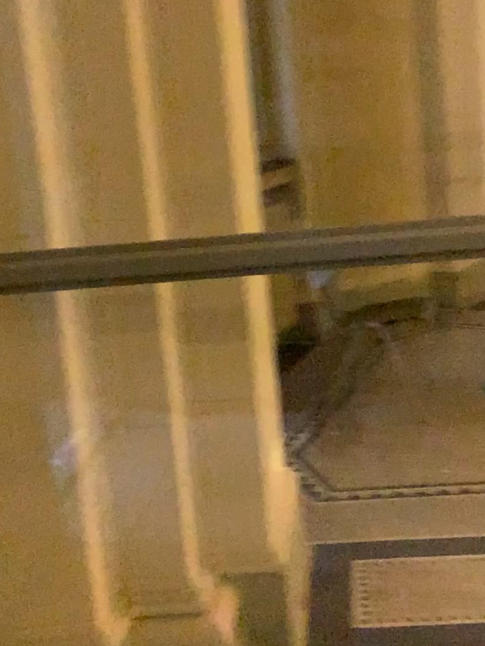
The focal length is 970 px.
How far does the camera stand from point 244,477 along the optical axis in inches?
106

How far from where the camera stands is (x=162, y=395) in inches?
95.2

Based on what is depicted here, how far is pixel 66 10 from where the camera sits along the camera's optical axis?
7.08ft

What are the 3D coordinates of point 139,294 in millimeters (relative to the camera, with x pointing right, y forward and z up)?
(-243, 2317, 68)

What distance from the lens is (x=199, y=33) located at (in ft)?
7.55

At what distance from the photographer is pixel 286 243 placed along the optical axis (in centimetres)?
183

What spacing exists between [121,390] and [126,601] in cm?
52

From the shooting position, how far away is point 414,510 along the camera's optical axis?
3303 mm

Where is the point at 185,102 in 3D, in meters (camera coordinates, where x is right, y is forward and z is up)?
(-0.14, 2.36, 0.54)

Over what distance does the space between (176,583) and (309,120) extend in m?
1.30

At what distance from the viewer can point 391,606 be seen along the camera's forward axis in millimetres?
2763

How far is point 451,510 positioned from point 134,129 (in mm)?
1758

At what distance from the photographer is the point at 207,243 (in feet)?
6.03

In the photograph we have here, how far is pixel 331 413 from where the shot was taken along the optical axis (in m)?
4.23

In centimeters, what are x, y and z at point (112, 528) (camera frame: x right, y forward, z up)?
(-31, 239, -49)
